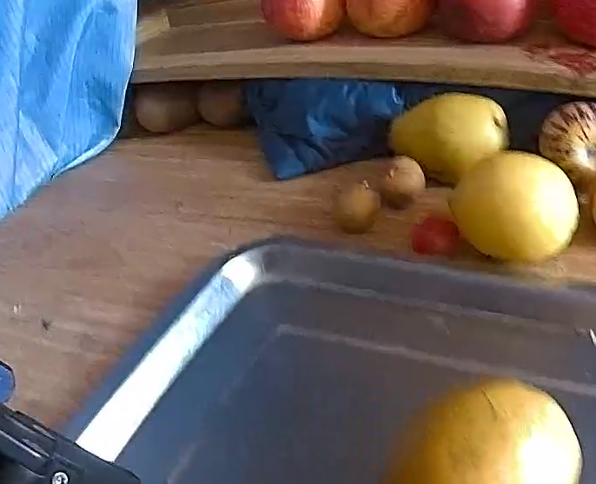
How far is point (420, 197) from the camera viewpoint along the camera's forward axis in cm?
38.2

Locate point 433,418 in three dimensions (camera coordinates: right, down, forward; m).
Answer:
(0.040, 0.052, 0.185)

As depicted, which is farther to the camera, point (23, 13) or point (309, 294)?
point (23, 13)

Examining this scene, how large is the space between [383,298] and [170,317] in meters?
0.103

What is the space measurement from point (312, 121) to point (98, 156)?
21.6 cm

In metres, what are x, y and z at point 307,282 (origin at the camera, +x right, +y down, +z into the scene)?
(0.005, 0.021, 0.329)

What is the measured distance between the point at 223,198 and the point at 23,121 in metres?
0.207

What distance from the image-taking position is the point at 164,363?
0.962 ft

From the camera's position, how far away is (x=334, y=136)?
43.2 cm

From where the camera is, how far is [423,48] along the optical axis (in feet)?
1.355

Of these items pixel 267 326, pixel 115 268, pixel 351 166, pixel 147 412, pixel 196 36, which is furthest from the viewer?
pixel 196 36

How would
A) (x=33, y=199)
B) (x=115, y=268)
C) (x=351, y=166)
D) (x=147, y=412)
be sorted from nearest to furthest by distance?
(x=147, y=412) → (x=115, y=268) → (x=351, y=166) → (x=33, y=199)

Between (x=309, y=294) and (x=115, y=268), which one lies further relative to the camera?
(x=115, y=268)

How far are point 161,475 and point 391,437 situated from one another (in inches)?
3.73

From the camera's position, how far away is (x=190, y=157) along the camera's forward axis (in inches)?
19.75

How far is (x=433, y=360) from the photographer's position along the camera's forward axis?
267mm

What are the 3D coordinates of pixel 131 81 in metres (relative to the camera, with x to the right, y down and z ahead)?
(-0.144, -0.138, 0.530)

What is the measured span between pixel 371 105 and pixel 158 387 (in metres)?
0.230

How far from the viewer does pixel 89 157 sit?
0.547 meters

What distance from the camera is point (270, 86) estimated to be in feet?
1.525

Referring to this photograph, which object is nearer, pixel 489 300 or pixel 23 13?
pixel 489 300

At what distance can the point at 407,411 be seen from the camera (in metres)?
0.247

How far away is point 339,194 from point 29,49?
1.011 feet
